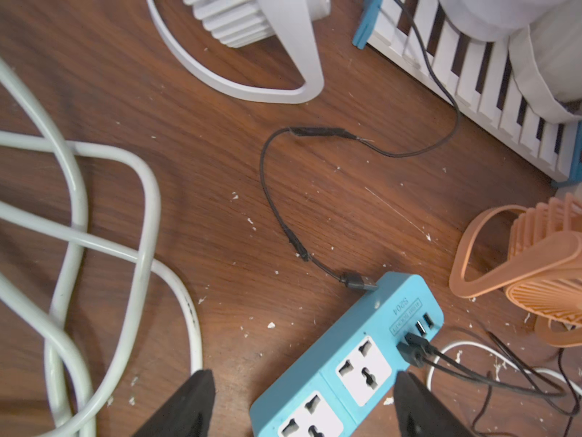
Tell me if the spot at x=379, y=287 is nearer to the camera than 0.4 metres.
Yes
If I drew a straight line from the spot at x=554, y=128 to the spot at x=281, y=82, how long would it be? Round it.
0.31 metres
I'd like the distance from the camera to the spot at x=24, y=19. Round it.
0.16 metres
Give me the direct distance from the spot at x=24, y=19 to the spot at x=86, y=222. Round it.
0.12 metres
